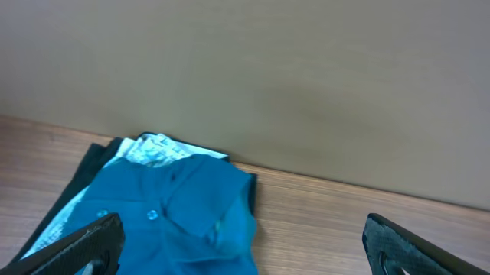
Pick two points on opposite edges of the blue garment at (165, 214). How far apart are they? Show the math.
Real size ≈ 22.6 cm
Endpoints: (72, 214), (250, 214)
Size in pixels = 250 − 72 = 178 px
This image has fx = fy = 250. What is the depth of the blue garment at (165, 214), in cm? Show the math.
Distance from the camera = focal length × real size ÷ size in pixels = 250 × 22.6 ÷ 178 = 31.7 cm
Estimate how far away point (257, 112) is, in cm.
35.9
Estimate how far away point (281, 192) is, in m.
0.469
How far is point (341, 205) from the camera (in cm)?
47.0
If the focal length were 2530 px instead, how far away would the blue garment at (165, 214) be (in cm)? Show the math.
Distance from the camera = focal length × real size ÷ size in pixels = 2530 × 22.6 ÷ 178 = 321.2 cm
